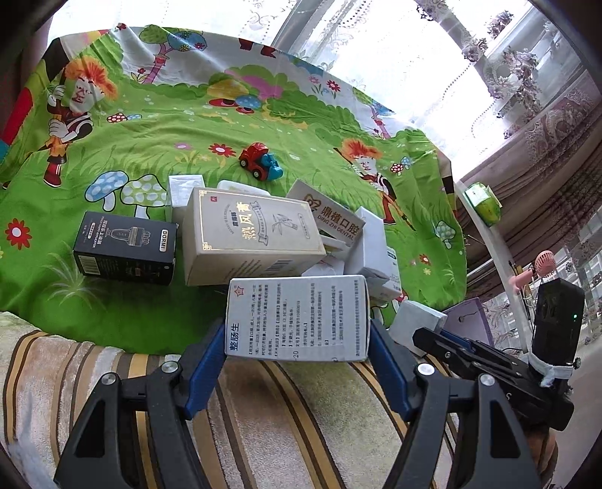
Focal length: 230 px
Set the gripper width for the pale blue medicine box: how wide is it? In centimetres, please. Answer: 3.8 centimeters.
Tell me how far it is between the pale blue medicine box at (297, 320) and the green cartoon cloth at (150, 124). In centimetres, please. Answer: 35.5 centimeters.
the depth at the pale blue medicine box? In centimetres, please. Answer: 10.0 centimeters.
